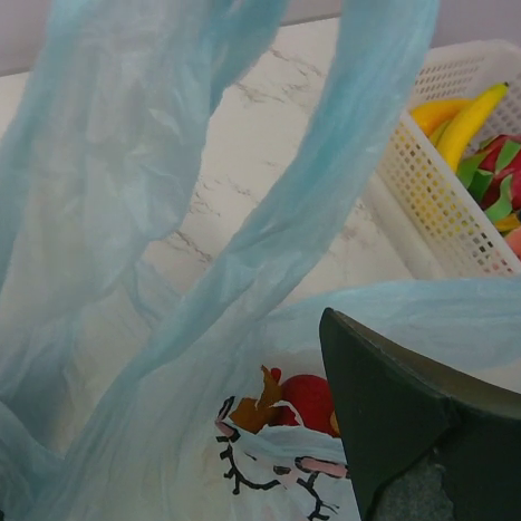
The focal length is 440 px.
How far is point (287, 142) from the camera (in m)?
0.554
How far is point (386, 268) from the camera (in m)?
0.504
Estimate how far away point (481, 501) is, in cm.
6.6
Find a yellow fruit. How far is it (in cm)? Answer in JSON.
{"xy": [468, 122], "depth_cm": 48.1}
